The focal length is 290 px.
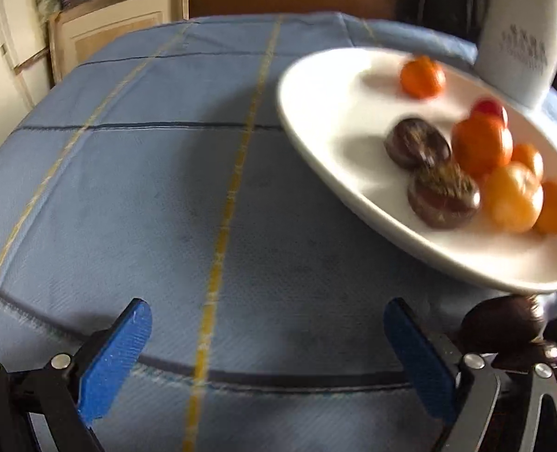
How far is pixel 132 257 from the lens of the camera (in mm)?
136

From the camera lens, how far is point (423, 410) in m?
0.093

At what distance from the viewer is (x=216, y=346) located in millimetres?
112

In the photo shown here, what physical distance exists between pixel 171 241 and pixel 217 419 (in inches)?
3.59

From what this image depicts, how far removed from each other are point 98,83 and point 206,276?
0.983ft

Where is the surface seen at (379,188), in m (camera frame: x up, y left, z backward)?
(0.021, -0.057, -0.153)

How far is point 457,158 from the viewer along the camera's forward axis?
16.2cm

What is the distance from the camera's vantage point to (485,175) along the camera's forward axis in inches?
5.82

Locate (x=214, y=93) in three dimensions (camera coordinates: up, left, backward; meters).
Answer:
(0.119, 0.057, -0.234)

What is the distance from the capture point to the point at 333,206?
0.158 meters

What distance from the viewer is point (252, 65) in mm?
274

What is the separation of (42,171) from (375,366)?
0.270 metres

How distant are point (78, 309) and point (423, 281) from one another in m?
0.177

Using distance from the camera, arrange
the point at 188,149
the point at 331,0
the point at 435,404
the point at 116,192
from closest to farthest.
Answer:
the point at 435,404 < the point at 116,192 < the point at 188,149 < the point at 331,0

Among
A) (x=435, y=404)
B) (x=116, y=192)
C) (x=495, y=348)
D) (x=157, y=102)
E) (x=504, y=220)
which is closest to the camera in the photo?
(x=435, y=404)

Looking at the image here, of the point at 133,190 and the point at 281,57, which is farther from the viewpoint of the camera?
the point at 281,57

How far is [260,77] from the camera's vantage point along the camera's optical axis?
0.833ft

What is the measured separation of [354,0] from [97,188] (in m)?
1.108

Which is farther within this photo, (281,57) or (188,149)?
(281,57)

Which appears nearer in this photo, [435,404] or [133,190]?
[435,404]

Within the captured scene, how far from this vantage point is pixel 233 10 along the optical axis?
32.93 inches

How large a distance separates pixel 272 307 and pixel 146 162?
13.1cm

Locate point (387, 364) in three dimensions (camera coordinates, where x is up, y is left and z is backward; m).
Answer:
(-0.060, -0.048, -0.108)
